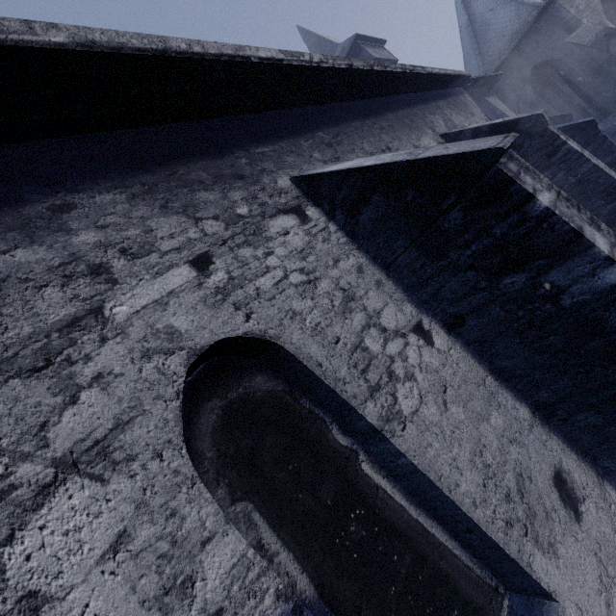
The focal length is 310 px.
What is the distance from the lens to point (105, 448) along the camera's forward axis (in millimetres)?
1351

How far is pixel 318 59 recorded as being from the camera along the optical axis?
3.34m

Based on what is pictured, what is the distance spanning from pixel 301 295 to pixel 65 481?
1.61 meters

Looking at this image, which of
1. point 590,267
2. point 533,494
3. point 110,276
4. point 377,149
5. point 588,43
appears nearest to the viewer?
point 110,276

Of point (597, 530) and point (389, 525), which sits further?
point (597, 530)

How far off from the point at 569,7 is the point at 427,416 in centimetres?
1721

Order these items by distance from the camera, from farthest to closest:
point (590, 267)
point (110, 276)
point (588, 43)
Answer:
point (588, 43) → point (590, 267) → point (110, 276)

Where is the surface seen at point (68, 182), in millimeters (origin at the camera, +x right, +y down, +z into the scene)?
(-1512, -794, 1947)

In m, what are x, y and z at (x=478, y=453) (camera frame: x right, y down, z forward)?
(1.24, 1.06, 2.23)

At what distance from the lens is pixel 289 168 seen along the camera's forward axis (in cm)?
308

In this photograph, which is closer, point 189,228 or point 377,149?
point 189,228

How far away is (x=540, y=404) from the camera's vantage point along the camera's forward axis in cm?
273

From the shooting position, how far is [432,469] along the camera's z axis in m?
2.00

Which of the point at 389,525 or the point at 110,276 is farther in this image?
the point at 389,525

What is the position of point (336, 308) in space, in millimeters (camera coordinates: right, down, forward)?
(218, 4, 2369)

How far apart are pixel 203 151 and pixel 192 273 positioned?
1318 mm

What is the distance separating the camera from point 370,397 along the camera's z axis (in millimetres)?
2076

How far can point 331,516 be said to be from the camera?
6.25 ft

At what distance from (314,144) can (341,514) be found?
11.7 ft

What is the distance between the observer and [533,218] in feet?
6.74

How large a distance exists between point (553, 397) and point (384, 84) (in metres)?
5.11

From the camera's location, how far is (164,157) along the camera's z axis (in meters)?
2.42

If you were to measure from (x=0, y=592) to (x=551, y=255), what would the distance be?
10.5ft
